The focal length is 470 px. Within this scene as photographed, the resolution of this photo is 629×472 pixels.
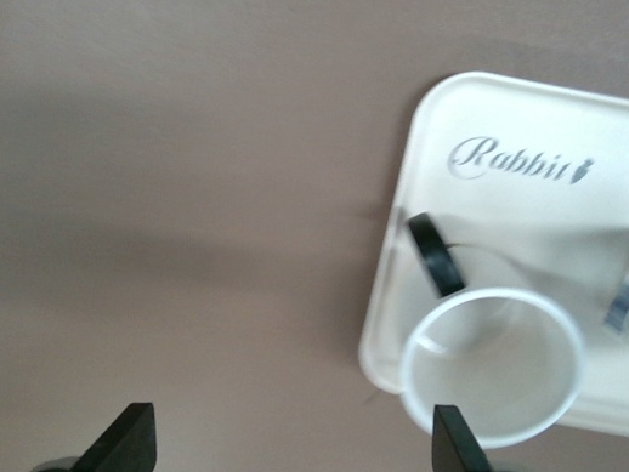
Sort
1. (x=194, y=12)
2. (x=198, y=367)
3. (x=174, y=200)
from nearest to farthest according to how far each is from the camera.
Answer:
(x=194, y=12) < (x=174, y=200) < (x=198, y=367)

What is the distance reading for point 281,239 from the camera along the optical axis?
0.320 meters

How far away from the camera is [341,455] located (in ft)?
1.204

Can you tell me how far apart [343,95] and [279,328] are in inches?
6.52

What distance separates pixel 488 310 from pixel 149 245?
9.37 inches

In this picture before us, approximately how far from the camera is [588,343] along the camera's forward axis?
0.323 metres

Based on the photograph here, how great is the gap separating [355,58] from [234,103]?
0.079 meters

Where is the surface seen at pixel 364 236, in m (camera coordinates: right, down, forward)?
(0.034, 0.000, 0.315)

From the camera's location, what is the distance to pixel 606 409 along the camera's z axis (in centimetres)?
33.7

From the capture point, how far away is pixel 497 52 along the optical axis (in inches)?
10.92

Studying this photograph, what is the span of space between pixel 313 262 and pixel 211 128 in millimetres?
110

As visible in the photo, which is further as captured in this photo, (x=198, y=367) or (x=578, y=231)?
(x=198, y=367)

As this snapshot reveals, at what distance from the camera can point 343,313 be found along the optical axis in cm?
33.2

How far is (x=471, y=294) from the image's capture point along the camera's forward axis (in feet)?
0.749

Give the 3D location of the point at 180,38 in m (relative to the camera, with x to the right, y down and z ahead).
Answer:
(-0.081, -0.119, 0.288)

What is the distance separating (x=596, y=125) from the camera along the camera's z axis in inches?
11.06

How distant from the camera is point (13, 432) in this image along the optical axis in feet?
1.257

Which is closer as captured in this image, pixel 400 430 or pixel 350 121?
pixel 350 121

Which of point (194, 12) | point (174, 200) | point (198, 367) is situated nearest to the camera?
point (194, 12)

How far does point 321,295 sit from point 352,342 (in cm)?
4.3

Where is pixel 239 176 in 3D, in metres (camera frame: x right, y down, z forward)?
(-0.048, -0.039, 0.310)

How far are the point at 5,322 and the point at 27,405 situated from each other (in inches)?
2.94

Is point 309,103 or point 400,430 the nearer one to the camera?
point 309,103
